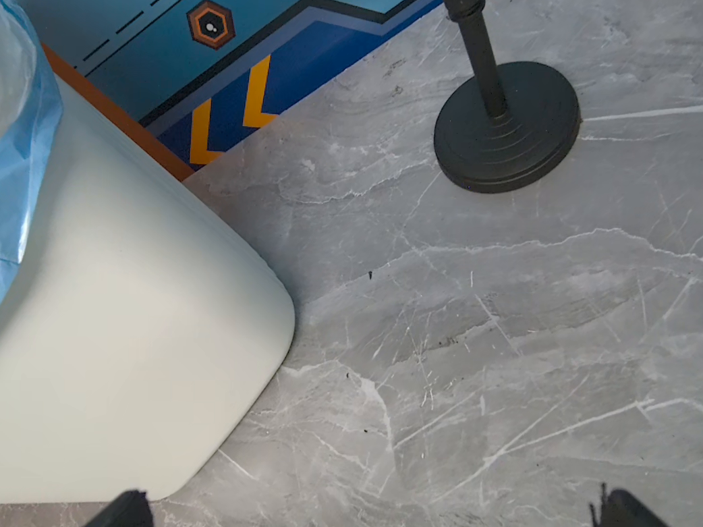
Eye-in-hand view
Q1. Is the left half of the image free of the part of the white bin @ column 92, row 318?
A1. No

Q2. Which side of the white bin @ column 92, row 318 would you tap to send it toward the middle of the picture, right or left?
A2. Left

